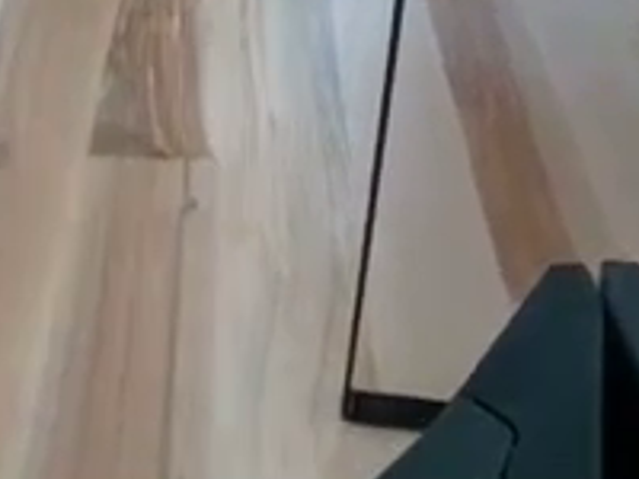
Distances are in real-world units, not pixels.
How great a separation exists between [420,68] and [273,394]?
0.178 meters

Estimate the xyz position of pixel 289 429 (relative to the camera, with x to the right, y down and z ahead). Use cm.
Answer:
(-0.6, 4.9, 28.0)

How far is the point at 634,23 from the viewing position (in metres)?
0.467

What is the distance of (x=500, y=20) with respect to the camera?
1.496 feet

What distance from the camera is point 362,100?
0.399 metres

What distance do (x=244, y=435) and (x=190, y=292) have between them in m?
0.054

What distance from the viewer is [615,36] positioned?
17.90 inches

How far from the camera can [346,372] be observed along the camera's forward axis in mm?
288

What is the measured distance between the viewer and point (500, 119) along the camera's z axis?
0.397m

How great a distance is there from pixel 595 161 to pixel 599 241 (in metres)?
0.048

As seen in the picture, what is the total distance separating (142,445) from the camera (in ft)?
0.904

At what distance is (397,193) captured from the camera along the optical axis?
358 mm

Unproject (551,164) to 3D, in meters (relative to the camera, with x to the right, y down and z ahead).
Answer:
(0.086, -0.028, 0.377)

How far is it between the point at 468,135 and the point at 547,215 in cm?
5.0

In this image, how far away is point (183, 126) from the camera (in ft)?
1.243

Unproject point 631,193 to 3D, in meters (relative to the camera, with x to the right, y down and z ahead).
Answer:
(0.113, -0.016, 0.367)

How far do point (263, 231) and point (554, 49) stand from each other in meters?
0.177
